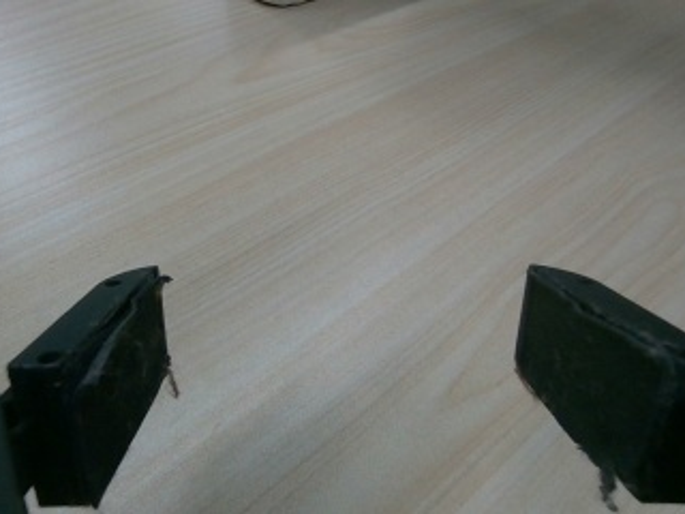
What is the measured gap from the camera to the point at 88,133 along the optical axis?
19.4 cm

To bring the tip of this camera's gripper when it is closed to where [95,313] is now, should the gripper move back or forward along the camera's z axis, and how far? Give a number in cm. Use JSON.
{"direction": "back", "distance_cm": 4.2}

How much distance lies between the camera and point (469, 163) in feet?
0.722

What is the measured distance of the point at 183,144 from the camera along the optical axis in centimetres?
19.9

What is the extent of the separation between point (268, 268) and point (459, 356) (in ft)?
0.232

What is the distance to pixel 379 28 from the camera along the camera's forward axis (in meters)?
0.296

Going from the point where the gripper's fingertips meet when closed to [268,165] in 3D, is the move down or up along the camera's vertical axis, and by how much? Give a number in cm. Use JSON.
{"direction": "up", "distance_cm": 4.6}

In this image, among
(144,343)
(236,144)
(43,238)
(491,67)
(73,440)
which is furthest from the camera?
(491,67)

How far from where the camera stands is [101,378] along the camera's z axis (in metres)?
0.065

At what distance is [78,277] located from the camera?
14.9cm

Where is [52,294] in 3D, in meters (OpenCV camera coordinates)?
(-0.095, 0.012, 0.143)

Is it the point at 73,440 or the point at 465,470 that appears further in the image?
the point at 465,470

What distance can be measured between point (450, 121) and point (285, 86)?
0.086 metres

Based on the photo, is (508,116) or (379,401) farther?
(508,116)

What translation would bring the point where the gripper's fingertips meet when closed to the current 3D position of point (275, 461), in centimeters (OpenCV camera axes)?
(-2.0, 4.9, 1.1)

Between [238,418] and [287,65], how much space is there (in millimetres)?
195

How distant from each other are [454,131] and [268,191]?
10.4cm

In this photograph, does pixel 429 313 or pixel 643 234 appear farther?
pixel 643 234

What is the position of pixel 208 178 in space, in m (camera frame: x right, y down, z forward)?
(-0.055, -0.032, 0.188)

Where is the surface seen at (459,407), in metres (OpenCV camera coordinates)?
(0.035, 0.046, 0.143)

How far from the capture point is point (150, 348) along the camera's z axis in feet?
0.279

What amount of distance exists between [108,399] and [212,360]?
0.073m

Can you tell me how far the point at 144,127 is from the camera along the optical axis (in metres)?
0.202

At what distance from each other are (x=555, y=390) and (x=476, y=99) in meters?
0.204

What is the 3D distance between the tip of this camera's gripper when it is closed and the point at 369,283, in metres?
0.055

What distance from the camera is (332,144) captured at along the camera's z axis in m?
0.214

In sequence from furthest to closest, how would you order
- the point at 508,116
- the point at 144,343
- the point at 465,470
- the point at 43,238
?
1. the point at 508,116
2. the point at 43,238
3. the point at 465,470
4. the point at 144,343
